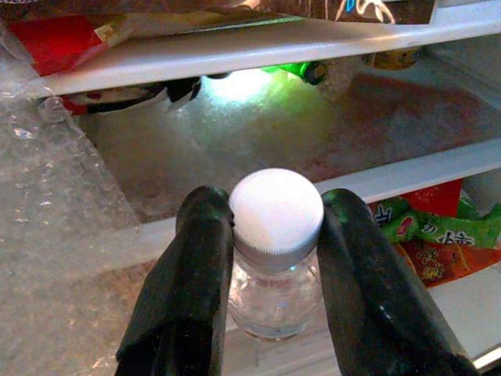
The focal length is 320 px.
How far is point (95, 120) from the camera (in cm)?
39.8
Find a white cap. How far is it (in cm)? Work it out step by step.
Pixel: (275, 204)
Endpoints: (271, 168), (285, 270)
Apparent span = √((285 - 271)² + (270 - 168)²) = 103 px
Physical span ≈ 3.0 cm
Distance from the camera = focal length · physical span / apparent span = 320 · 3.0 / 103 = 9.3 cm
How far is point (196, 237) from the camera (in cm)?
7.3
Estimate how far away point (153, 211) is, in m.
0.29
